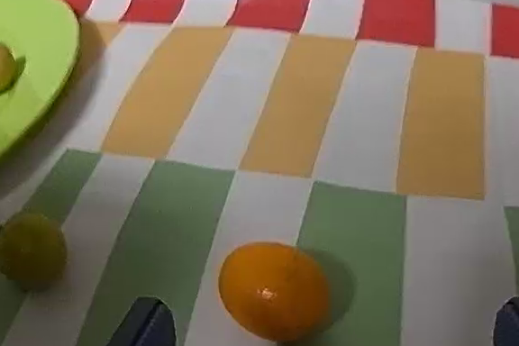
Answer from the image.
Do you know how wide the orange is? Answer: approx. 3.6 cm
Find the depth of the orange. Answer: approx. 16.1 cm
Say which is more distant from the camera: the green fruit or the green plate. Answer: the green plate
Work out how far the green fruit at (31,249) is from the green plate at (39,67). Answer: approx. 12.7 cm
